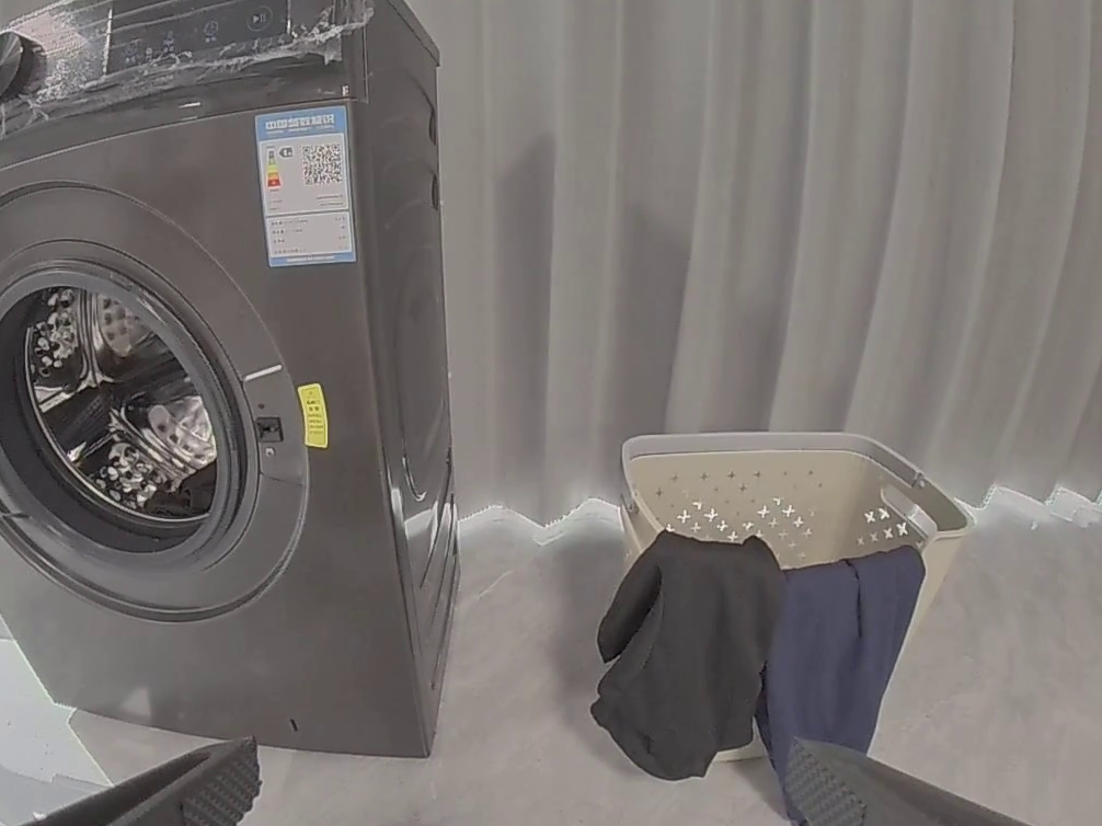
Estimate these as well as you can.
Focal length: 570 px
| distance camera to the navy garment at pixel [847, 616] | 49 centimetres |
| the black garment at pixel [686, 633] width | 17 centimetres |
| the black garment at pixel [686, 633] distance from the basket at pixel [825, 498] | 40 centimetres |
